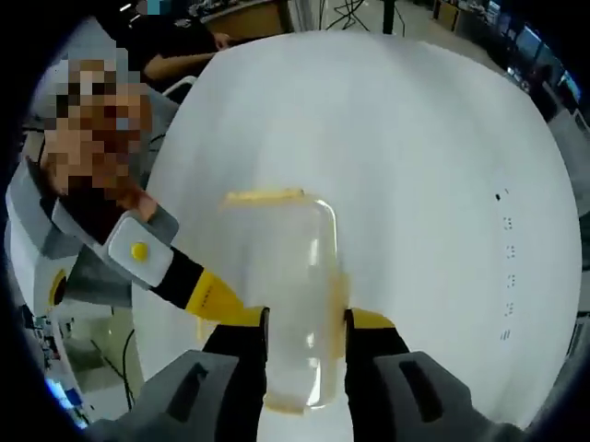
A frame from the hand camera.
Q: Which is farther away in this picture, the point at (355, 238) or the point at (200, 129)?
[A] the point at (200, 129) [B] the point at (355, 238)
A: [A] the point at (200, 129)
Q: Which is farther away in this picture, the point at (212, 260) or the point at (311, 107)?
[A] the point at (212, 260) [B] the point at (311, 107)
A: [B] the point at (311, 107)
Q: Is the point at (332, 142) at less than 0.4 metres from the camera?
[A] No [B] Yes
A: [B] Yes
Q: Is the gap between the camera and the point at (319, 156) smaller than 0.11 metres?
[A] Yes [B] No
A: [B] No
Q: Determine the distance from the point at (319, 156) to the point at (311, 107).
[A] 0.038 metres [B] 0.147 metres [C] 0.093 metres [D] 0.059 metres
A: [C] 0.093 metres
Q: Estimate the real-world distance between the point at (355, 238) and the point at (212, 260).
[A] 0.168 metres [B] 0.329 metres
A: [A] 0.168 metres
